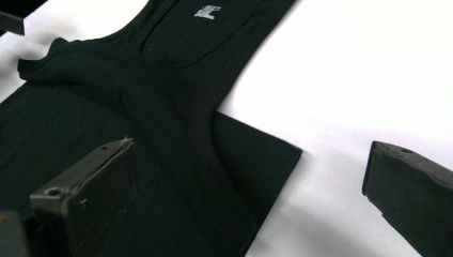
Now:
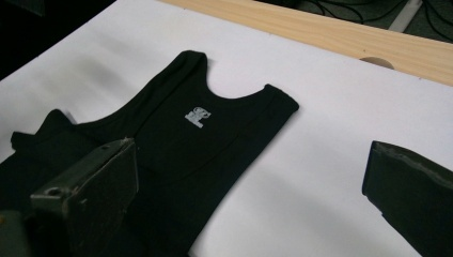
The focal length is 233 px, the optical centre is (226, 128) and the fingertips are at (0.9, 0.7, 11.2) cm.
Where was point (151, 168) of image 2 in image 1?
[166, 59]
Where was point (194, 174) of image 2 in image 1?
[212, 53]
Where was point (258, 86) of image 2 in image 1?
out of view
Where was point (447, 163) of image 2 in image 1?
out of view
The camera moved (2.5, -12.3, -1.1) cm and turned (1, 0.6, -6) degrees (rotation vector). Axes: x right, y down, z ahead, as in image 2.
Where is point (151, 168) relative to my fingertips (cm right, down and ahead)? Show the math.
In image 1: (166, 59)
Lens distortion: small
With the camera's turn undone = (166, 59) rotated by (-1, -0.6, 6) degrees = (171, 57)
Shift in y = 57 - 168 = -111 px
Pixels from centre = 57 - 128 = -71 px
Depth = (focal length * move down - pixels from centre * move ahead) / shift = (233 * (-12.3) - (-71) * (-1.1)) / (-111) = (-2865.9 - 78.1) / (-111) = -2944 / (-111) = 26.5 cm
Right of the camera = (x - centre x) * depth / focal length = (151 - 226) * 26.5 / 233 = -8.5 cm
Down from the camera = (y - centre y) * depth / focal length = (168 - 128) * 26.5 / 233 = 4.5 cm
Offset = (right, down, depth) - fingertips = (-8.5, 4.5, 26.5) - (0.9, 0.7, 11.2) = (-9.4, 3.8, 15.3) cm
Between the fingers? no
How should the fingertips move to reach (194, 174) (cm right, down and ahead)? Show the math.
In image 1: (212, 53)
Lens distortion: small
With the camera's turn undone = (212, 53) rotated by (-1, -0.6, 6) degrees = (217, 56)
Shift in y = 56 - 174 = -118 px
Pixels from centre = 56 - 128 = -72 px
Depth = (focal length * move down - pixels from centre * move ahead) / shift = (233 * (-12.3) - (-72) * (-1.1)) / (-118) = (-2865.9 - 79.2) / (-118) = -2945.1 / (-118) = 25.0 cm
Right of the camera = (x - centre x) * depth / focal length = (194 - 226) * 25.0 / 233 = -3.4 cm
Down from the camera = (y - centre y) * depth / focal length = (174 - 128) * 25.0 / 233 = 4.9 cm
Offset = (right, down, depth) - fingertips = (-3.4, 4.9, 25.0) - (0.9, 0.7, 11.2) = (-4.3, 4.2, 13.8) cm
Between the fingers? no
